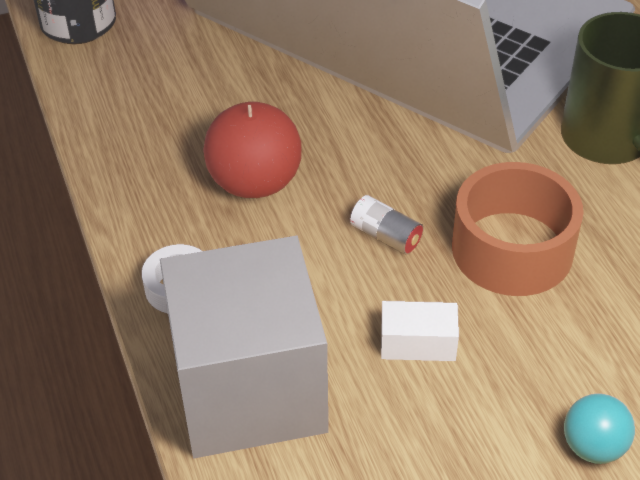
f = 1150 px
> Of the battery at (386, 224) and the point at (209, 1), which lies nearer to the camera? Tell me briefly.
The nearer one is the battery at (386, 224).
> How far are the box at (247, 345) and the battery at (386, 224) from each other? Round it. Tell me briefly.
roughly 0.21 m
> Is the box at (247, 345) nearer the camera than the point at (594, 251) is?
Yes.
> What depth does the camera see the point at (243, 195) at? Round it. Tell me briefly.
0.88 m from the camera.
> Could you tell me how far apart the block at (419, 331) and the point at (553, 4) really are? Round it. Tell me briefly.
About 0.42 m, straight-line.
